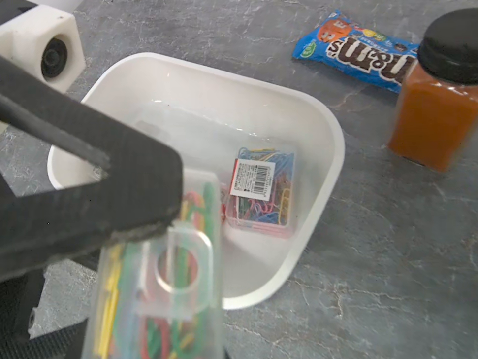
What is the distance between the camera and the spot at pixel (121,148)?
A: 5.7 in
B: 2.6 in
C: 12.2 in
B
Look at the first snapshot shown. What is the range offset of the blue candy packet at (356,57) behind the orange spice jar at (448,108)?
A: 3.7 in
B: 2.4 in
A
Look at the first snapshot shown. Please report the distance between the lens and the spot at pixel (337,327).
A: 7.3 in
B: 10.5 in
B
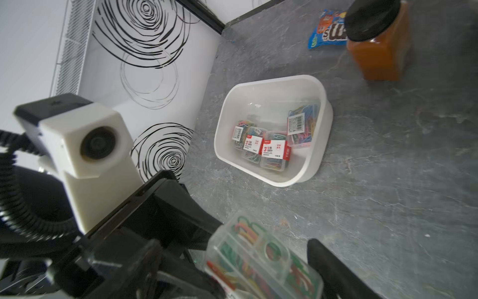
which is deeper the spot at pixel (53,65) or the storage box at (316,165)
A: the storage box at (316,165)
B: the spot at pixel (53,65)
B
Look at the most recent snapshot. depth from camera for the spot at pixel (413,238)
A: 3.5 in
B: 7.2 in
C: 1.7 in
B
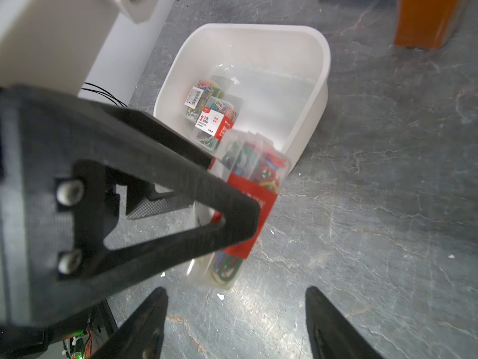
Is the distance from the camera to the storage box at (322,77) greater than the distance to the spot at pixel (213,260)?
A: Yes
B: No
A
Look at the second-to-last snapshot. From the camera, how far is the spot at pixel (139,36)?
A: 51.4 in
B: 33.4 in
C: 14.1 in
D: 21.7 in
D
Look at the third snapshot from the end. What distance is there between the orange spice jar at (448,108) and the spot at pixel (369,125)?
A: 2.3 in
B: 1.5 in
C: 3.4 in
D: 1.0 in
C
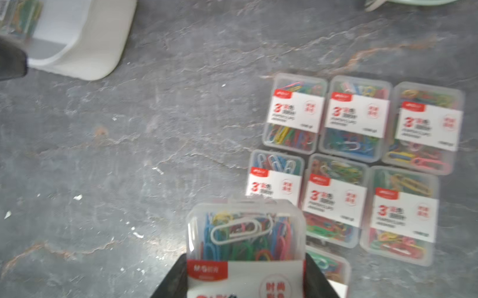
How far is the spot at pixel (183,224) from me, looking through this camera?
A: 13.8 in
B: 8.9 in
B
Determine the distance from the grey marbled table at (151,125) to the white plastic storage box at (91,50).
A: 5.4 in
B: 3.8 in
B
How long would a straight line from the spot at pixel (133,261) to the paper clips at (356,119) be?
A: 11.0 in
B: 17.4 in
A
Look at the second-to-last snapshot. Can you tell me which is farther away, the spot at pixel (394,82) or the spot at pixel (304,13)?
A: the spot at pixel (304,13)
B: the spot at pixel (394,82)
A
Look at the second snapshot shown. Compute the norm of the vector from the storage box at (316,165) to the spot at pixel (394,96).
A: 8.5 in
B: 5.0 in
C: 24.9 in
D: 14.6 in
B
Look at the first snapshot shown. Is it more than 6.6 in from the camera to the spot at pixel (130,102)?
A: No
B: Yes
B
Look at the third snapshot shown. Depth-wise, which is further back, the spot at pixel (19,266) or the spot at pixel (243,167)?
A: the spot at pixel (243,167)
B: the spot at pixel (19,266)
A
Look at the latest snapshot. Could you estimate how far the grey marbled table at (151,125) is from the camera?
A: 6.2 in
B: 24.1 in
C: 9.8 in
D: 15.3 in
C
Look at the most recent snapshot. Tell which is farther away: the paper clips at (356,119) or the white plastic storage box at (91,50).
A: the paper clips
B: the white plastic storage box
B
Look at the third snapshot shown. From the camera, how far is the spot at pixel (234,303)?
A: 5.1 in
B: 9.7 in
B
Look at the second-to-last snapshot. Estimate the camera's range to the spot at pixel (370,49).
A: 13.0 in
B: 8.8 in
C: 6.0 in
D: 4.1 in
B
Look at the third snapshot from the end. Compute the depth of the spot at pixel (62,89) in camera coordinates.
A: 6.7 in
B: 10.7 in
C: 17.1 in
C
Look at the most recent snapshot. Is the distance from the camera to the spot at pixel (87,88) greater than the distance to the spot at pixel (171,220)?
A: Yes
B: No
A
